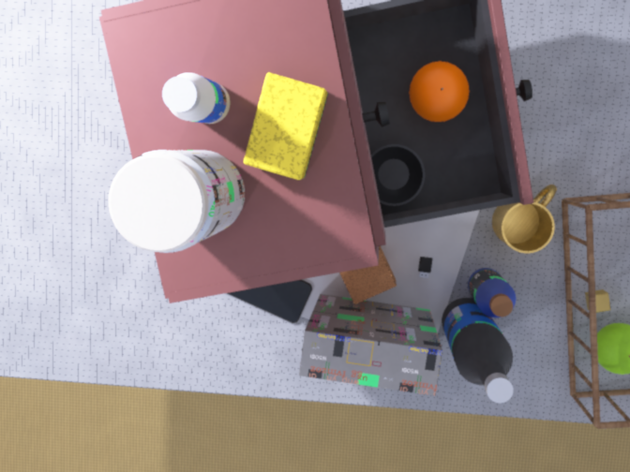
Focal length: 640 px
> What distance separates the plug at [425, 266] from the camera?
39.5 inches
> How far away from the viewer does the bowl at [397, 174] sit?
34.1 inches
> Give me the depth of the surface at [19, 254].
42.5 inches
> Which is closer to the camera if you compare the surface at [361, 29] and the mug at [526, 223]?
The surface at [361, 29]
